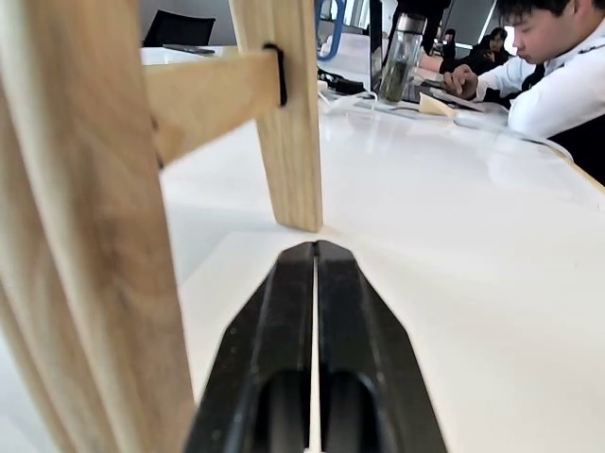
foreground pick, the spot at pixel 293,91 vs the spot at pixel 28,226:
The spot at pixel 28,226
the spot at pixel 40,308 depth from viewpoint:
6.4cm
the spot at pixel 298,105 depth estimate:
16.9cm
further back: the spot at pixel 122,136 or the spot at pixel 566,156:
The spot at pixel 566,156
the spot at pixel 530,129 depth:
58.9cm
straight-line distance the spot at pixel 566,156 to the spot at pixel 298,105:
61.5cm
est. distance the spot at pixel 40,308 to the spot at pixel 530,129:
77.6cm
